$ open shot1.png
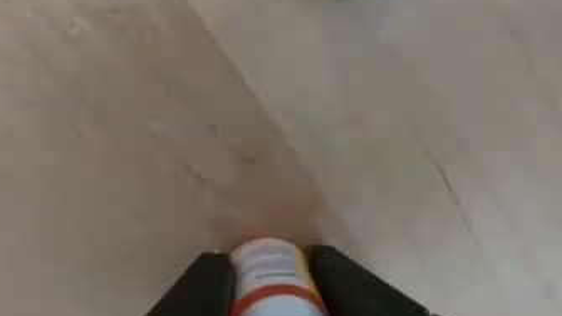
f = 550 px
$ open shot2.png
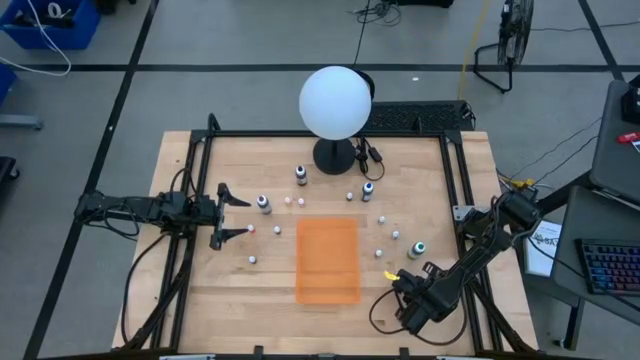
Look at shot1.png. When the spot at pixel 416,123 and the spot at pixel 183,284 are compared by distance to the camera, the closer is the spot at pixel 183,284.
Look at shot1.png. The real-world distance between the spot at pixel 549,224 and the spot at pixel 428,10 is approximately 0.053 m.
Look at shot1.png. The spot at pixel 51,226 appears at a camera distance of 0.101 m.
